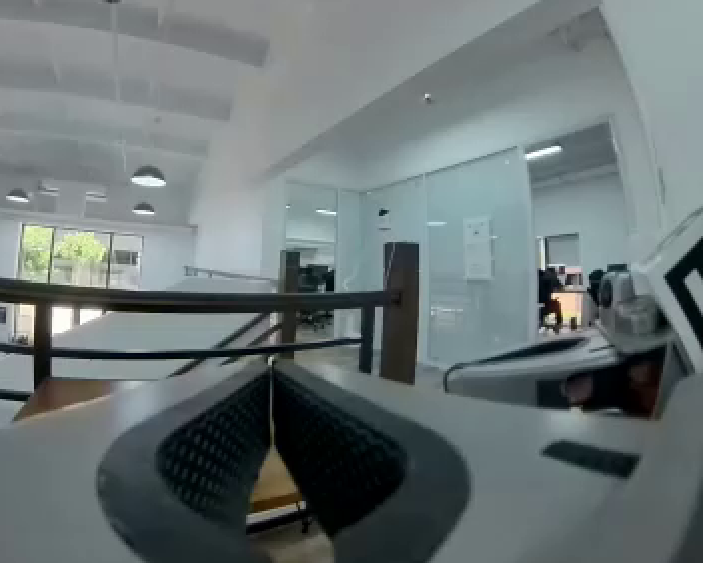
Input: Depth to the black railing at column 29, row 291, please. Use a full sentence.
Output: Looking through the camera, the black railing at column 29, row 291 is about 0.67 meters away.
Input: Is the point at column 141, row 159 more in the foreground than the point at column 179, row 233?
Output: Yes
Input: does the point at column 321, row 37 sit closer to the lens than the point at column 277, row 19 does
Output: Yes
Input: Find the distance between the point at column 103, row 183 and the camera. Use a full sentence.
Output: The scene depth at the point at column 103, row 183 is 4.86 meters.
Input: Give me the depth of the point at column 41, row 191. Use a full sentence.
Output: The point at column 41, row 191 appears at a camera distance of 4.13 meters.
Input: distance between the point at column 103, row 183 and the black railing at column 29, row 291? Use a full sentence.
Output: As the crow flies, the point at column 103, row 183 to the black railing at column 29, row 291 is 6.31 meters.
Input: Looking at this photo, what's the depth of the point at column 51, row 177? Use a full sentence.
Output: Measured from the camera, the point at column 51, row 177 is 4.20 meters away.
